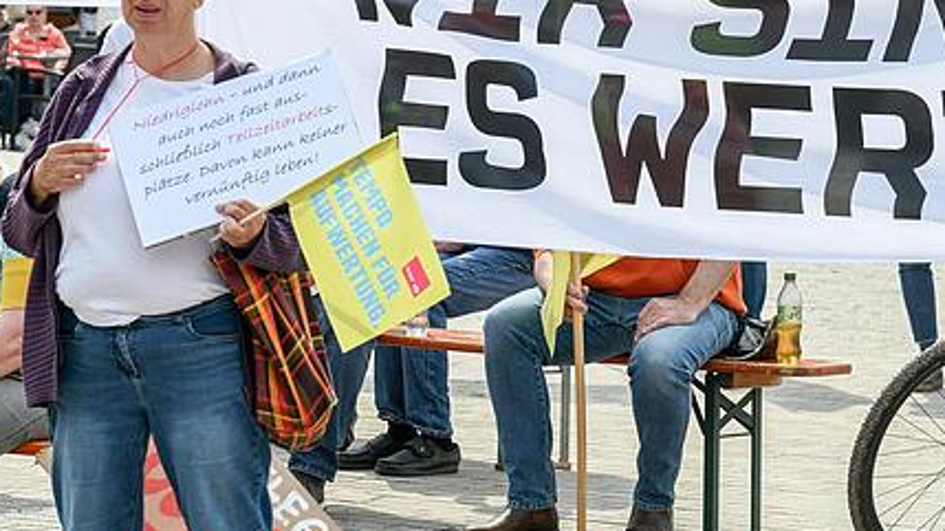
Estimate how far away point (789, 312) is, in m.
8.695
